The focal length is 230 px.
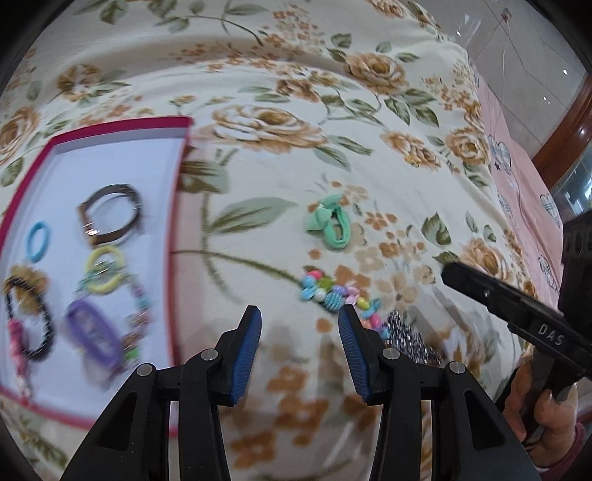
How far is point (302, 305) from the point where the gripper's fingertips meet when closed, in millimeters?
28

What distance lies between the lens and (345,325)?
10.5cm

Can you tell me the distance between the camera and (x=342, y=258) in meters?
0.19

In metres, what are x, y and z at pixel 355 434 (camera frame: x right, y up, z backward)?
(0.036, -0.118, -0.110)

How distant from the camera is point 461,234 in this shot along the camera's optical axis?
0.27 m

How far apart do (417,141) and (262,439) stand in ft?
1.79

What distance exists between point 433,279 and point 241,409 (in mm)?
209

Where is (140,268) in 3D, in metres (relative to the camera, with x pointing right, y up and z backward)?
(-0.116, -0.011, -0.136)

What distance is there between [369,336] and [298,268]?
0.310 feet

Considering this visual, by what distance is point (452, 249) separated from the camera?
0.797 feet

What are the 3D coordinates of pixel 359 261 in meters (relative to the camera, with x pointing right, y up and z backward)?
(0.052, -0.007, -0.197)

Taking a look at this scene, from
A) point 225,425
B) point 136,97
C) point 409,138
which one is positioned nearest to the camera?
point 225,425

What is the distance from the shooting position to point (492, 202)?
0.41m

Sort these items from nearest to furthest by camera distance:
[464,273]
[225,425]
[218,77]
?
[225,425]
[464,273]
[218,77]

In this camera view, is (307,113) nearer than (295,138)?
No

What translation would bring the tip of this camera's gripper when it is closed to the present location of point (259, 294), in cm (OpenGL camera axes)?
(-2.7, 0.7, -2.4)

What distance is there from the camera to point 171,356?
10.6 cm

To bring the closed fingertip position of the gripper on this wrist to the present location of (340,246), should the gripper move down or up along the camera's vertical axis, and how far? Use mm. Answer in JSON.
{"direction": "up", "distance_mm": 40}

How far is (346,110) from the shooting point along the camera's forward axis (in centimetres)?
35.5

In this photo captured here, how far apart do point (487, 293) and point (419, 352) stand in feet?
0.26

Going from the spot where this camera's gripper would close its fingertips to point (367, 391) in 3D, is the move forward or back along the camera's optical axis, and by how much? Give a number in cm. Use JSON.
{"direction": "back", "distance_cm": 6.5}

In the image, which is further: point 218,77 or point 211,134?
point 218,77

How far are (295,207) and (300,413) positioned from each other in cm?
16.6

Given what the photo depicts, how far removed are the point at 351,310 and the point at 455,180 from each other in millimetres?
440

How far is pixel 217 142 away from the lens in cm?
22.1

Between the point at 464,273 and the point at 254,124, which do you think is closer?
the point at 464,273

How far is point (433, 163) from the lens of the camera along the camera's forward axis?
0.36 metres
